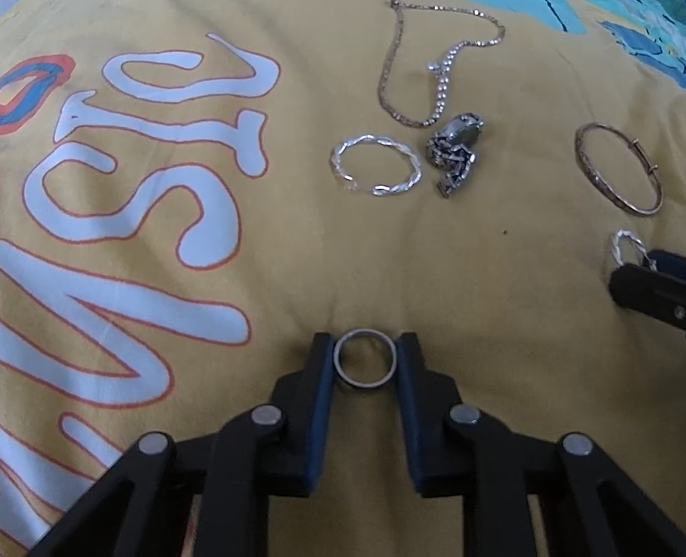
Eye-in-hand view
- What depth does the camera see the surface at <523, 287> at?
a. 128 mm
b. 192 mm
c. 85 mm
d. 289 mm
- a
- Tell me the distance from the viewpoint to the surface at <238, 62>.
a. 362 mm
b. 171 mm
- b
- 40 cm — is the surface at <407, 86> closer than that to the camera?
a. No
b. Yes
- b
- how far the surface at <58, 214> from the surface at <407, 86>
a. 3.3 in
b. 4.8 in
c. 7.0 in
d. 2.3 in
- c
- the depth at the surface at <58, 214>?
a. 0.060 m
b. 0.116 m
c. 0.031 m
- b
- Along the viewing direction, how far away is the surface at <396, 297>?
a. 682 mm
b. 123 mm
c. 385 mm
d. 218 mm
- b
